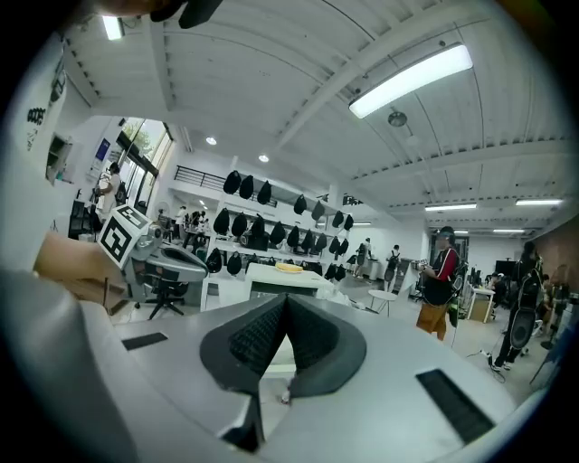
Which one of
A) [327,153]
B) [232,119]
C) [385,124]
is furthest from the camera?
[327,153]

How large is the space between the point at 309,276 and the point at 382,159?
2.593 m

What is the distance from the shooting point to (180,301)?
1.543 metres

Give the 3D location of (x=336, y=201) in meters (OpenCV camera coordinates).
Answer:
(0.980, -0.615, 2.791)

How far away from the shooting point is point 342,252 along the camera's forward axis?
2126 mm

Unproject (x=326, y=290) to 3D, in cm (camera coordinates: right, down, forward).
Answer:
(17.8, 29.8, 62.9)

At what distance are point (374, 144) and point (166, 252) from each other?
265.5 cm

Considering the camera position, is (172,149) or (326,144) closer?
(326,144)

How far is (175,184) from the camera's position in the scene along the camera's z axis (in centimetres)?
624.9

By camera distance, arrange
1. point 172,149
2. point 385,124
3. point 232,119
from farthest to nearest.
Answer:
1. point 172,149
2. point 232,119
3. point 385,124

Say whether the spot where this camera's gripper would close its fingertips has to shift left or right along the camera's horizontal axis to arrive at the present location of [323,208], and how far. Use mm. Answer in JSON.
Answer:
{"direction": "right", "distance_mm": 476}

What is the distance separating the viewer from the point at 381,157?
2035 millimetres

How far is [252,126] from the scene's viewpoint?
195.7cm

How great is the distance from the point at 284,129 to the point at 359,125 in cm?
116.7

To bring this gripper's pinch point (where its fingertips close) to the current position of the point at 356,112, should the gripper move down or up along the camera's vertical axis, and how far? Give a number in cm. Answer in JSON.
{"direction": "up", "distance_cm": 123.1}

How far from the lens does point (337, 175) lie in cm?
287.4

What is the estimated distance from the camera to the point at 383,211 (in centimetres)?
382.2

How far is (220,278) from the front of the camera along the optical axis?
1.349 metres

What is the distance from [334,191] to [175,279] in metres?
3.057

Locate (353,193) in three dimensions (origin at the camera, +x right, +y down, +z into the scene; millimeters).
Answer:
(1557, -890, 3133)

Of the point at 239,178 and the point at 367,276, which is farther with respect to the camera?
the point at 367,276

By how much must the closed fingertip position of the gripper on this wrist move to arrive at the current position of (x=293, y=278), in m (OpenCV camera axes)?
(0.025, 0.180, 0.537)

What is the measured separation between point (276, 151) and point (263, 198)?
1334mm

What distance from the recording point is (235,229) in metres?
1.368

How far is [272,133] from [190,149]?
7354mm

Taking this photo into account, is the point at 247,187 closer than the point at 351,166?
Yes

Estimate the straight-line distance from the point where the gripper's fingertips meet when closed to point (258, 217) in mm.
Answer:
1450
